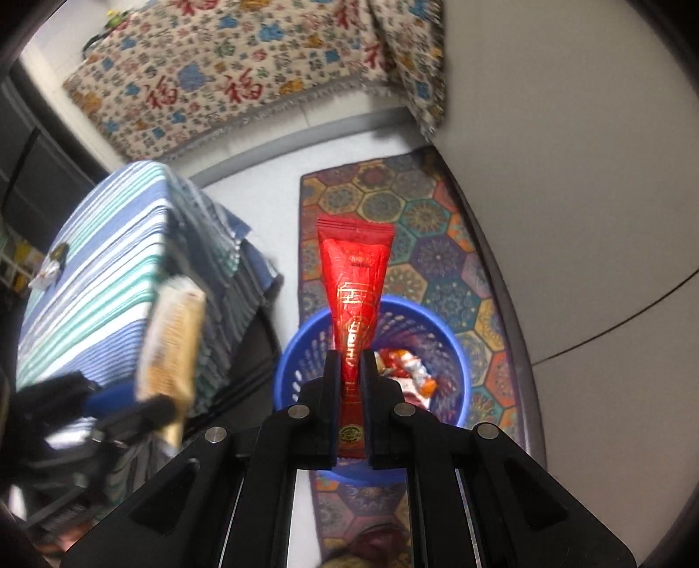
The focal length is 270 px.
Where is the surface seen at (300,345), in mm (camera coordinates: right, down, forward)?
(-61, 73, 348)

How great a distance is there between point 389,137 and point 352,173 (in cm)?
22.7

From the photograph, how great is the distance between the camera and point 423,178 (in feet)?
2.40

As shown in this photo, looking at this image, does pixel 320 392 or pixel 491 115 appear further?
pixel 491 115

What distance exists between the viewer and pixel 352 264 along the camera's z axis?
0.398 feet

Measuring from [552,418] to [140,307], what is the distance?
0.57 m

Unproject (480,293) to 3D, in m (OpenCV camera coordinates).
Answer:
(0.298, 0.009, 0.550)

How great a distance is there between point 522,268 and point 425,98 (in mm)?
420

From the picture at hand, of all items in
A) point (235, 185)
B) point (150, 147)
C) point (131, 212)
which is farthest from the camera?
point (235, 185)

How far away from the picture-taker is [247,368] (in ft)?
1.73

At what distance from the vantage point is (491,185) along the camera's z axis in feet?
1.38

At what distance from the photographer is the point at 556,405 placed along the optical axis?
1.007 ft

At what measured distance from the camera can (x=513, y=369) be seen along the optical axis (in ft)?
1.50

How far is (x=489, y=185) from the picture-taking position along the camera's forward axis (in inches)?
16.90

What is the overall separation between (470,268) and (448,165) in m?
0.27

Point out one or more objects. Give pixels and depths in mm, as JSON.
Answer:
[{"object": "red wrapper", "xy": [356, 297], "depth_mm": 114}, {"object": "hexagon-patterned rug", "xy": [437, 245], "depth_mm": 627}, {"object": "bin", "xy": [455, 350], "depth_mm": 298}]

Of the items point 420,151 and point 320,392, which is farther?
point 420,151

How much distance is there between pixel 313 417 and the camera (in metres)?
0.07
